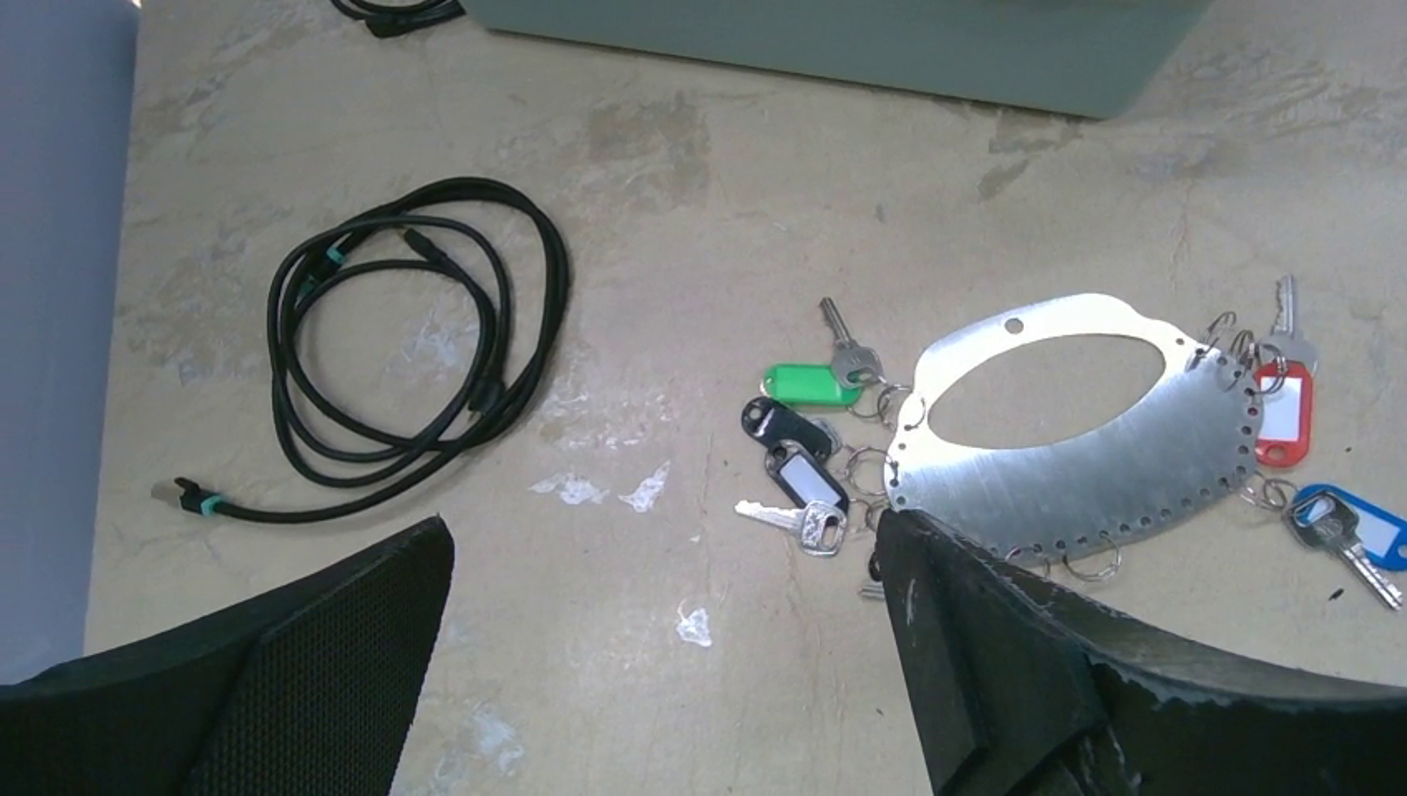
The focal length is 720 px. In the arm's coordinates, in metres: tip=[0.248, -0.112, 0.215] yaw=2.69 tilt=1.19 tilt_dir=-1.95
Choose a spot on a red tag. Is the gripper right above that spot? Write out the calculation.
Red tag: pixel (1281, 446)
Spot straight below the gripper: (771, 595)
Error right in the picture ≈ 0.232 m
Error up in the picture ≈ 0.061 m
Picture right, in the arm's axes = (cos(yaw), sin(yaw)) = (cos(2.69), sin(2.69)) = (-0.900, 0.436)
Picture up, in the arm's axes = (-sin(yaw), cos(yaw)) = (-0.436, -0.900)
Move = error right × picture right + error up × picture up = 0.232 × (-0.900, 0.436) + 0.061 × (-0.436, -0.900) = (-0.235, 0.046) m
Target = tip + move = (0.248, -0.112) + (-0.235, 0.046) = (0.013, -0.066) m
Distance to move = √((-0.235)² + 0.046²) = 0.239 m
Lined up (within 0.02 m)? 0.239 ≥ 0.02, so no
